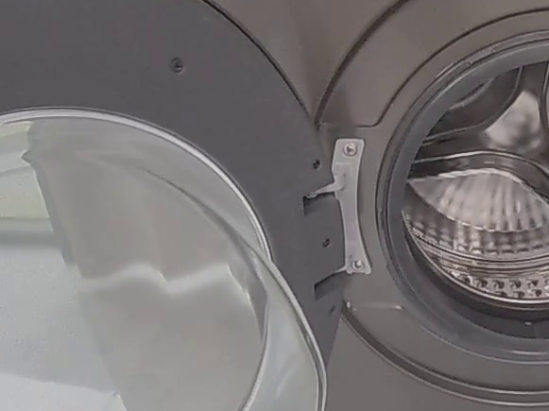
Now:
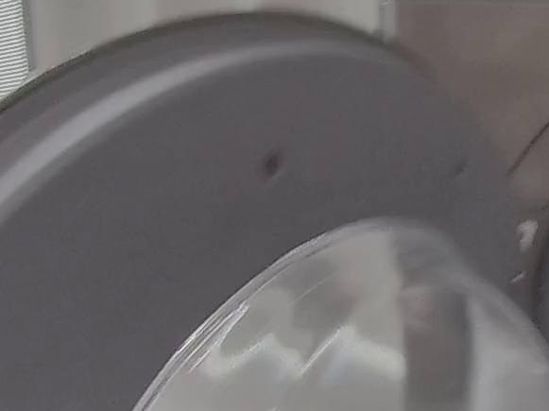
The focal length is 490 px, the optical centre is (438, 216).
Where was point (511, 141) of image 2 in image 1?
[330, 51]
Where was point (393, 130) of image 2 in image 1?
[66, 26]
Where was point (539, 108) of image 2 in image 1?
[357, 15]
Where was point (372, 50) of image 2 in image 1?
out of view
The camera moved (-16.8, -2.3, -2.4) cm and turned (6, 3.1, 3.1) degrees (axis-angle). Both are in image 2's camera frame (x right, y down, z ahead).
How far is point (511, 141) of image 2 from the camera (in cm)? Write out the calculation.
Match in image 1: (330, 51)
Lens distortion: too large to triangulate
Depth ≈ 39.2 cm
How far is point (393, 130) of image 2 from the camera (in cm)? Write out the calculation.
Match in image 1: (66, 26)
Lens distortion: too large to triangulate
Depth ≈ 20.7 cm
